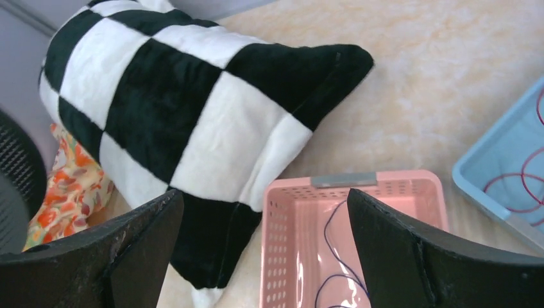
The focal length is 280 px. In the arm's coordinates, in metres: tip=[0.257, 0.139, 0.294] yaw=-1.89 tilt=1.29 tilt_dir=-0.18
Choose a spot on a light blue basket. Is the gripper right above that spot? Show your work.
Light blue basket: pixel (510, 141)
Going straight down, the gripper lands at: (351, 240)
Offset right in the image ≈ 0.212 m
Offset up in the image ≈ 0.111 m
Image right, in the arm's axes = (cos(yaw), sin(yaw)) = (cos(-1.89), sin(-1.89)) = (-0.314, -0.949)
Image up, in the arm's axes = (-sin(yaw), cos(yaw)) = (0.949, -0.314)
Move = offset right × image right + offset up × image up = 0.212 × (-0.314, -0.949) + 0.111 × (0.949, -0.314) = (0.039, -0.236) m
Target = tip + move = (0.257, 0.139) + (0.039, -0.236) = (0.296, -0.097) m
Length of the move = √(0.039² + (-0.236)²) = 0.239 m
Lined up (within 0.02 m)? 0.239 ≥ 0.02, so no
